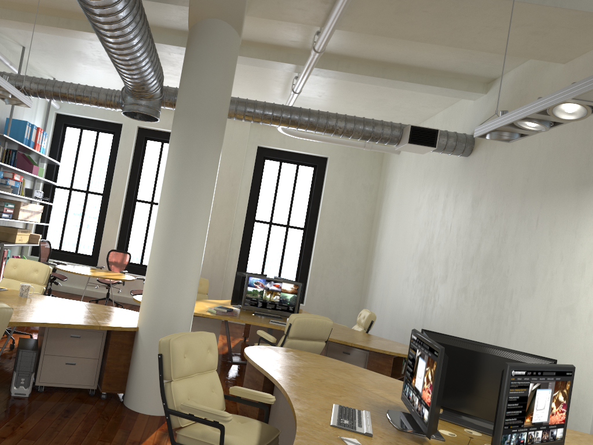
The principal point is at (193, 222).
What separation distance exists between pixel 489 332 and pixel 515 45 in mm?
3171

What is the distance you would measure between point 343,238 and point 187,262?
7281mm

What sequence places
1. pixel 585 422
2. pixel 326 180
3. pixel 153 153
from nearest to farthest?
pixel 585 422, pixel 326 180, pixel 153 153

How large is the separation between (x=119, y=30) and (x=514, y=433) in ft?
13.4

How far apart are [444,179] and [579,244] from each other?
10.8ft

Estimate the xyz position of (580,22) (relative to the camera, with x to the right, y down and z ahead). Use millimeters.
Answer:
(3441, -1781, 4571)

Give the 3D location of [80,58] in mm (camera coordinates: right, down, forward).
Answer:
(-1998, -2884, 9022)

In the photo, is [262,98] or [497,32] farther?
[262,98]

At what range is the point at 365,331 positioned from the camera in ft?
25.7

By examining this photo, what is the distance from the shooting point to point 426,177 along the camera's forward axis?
8.65m

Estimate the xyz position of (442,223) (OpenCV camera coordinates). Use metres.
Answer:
(3.74, 0.02, 7.73)

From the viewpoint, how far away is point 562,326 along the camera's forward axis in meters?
4.78

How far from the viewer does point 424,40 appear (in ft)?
17.9

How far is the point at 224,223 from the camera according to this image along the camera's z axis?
11.1 m

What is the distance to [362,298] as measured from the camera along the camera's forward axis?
11.1 meters

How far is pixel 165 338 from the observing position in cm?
330

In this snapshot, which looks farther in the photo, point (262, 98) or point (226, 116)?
point (262, 98)

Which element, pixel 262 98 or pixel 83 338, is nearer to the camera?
pixel 83 338

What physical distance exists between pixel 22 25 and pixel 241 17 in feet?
13.6

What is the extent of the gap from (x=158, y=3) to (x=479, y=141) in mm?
4664

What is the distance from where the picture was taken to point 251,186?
37.9ft

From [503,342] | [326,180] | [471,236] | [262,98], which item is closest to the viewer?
[503,342]

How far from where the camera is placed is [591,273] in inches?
178
